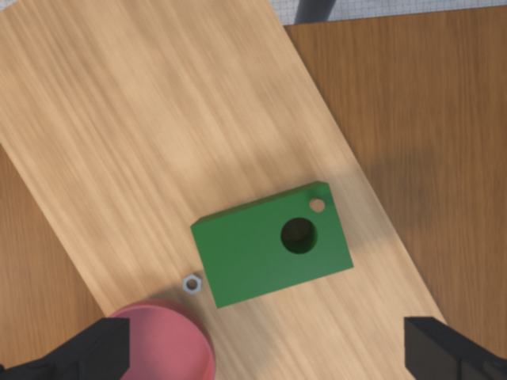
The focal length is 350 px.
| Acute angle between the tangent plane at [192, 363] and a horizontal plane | 0 deg |
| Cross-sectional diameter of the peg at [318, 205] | 1.1 cm |
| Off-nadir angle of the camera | 4 deg |
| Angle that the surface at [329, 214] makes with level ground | 0 deg |
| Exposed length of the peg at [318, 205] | 1.4 cm |
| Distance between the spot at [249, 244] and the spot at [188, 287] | 10.3 cm |
